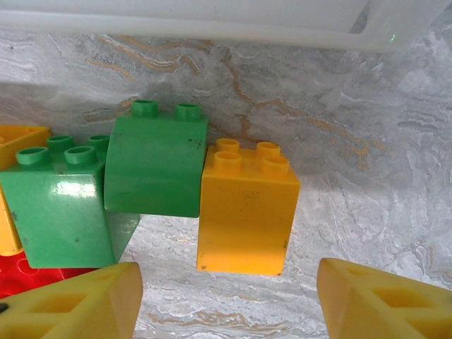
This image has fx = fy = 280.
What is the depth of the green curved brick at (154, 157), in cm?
9.0
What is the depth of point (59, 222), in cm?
9.2
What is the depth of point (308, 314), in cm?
15.2
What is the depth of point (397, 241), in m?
0.134
